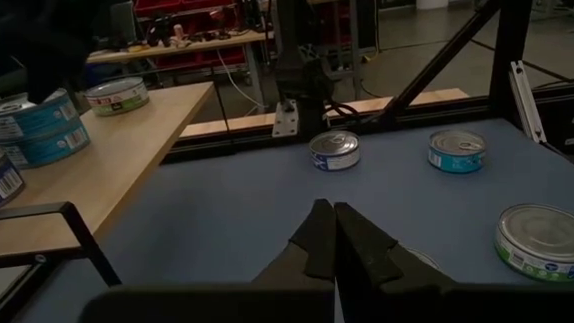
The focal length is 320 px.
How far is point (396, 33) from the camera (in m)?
4.49
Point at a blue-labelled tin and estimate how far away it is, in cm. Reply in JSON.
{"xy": [457, 146], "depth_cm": 49.2}
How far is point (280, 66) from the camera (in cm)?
56.6
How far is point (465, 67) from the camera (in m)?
3.16
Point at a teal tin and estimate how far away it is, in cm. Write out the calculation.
Pixel: (32, 153)
Endpoints: (43, 135), (52, 162)
Apparent size = sqrt((52 - 43)^2 + (162 - 135)^2) = 28 px
Actual size: about 3.0 cm
Depth = focal length * actual size / apparent size = 320 * 3.0 / 28 = 34.3 cm
